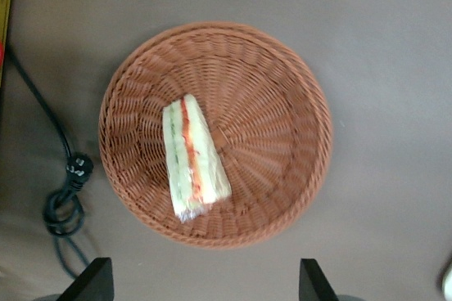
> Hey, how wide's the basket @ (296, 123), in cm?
29.1
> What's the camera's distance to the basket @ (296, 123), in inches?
16.6
